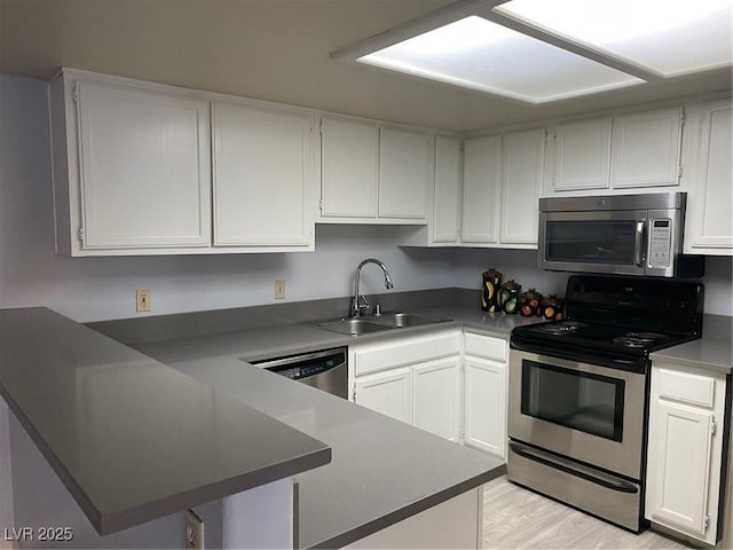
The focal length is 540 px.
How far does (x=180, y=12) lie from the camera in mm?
1584

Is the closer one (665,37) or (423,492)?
(423,492)

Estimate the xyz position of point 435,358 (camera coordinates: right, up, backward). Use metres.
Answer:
(0.42, -0.50, -3.21)

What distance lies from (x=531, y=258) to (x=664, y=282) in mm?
913

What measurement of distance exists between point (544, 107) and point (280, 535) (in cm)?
259

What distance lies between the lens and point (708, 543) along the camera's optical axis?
2.40m

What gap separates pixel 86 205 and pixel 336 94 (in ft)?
3.98

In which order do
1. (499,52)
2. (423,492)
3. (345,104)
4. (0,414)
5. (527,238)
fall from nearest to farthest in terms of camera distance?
(423,492)
(499,52)
(0,414)
(345,104)
(527,238)

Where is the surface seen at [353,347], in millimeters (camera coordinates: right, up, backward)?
(-69, -381, -2812)

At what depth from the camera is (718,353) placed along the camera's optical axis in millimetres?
2475

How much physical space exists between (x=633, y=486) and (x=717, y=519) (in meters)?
0.34

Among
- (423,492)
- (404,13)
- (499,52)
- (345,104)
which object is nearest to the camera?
(423,492)

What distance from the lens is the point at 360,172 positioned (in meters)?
3.14

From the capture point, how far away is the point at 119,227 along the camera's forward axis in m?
2.30

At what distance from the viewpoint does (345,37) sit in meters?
1.78

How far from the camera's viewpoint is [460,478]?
1.19 meters

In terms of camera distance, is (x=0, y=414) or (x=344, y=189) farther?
(x=344, y=189)

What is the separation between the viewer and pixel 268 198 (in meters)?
2.74

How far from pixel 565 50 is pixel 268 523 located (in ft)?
5.96

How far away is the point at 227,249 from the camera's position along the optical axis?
2.63 meters

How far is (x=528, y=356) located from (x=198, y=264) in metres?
1.87

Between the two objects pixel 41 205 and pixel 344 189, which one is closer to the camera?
pixel 41 205

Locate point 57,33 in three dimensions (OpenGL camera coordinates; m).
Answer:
(-1.02, 0.79, -1.77)
